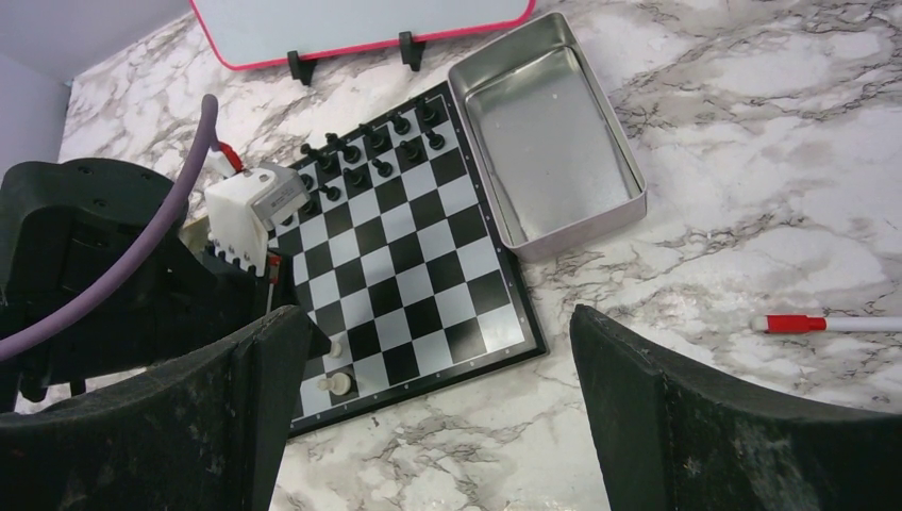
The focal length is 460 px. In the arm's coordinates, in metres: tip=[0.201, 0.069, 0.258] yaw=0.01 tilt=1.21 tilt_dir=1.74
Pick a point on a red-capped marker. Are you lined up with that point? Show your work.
Red-capped marker: pixel (831, 323)
Going straight down, the gripper lands at: (571, 367)
Offset right in the image ≈ 0.173 m
Offset up in the image ≈ 0.022 m
Image right, in the arm's axes = (cos(yaw), sin(yaw)) = (cos(0.01), sin(0.01)) = (1.000, 0.010)
Image up, in the arm's axes = (-sin(yaw), cos(yaw)) = (-0.010, 1.000)
Move = offset right · image right + offset up · image up = 0.173 · (1.000, 0.010) + 0.022 · (-0.010, 1.000) = (0.173, 0.024) m
Goal = tip + move = (0.201, 0.069) + (0.173, 0.024) = (0.374, 0.093) m
Distance to move = √(0.173² + 0.024²) = 0.175 m
Lined up (within 0.02 m)? 0.175 ≥ 0.02, so no
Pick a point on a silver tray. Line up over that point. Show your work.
Silver tray: pixel (547, 149)
Going straight down, the gripper lands at: (571, 367)
Offset right in the image ≈ -0.005 m
Offset up in the image ≈ 0.190 m
Image right, in the arm's axes = (cos(yaw), sin(yaw)) = (cos(0.01), sin(0.01)) = (1.000, 0.010)
Image up, in the arm's axes = (-sin(yaw), cos(yaw)) = (-0.010, 1.000)
Move = offset right · image right + offset up · image up = -0.005 · (1.000, 0.010) + 0.190 · (-0.010, 1.000) = (-0.007, 0.190) m
Goal = tip + move = (0.201, 0.069) + (-0.007, 0.190) = (0.194, 0.259) m
Distance to move = √((-0.007)² + 0.190²) = 0.190 m
Lined up to begin with (within 0.02 m)? 0.190 ≥ 0.02, so no
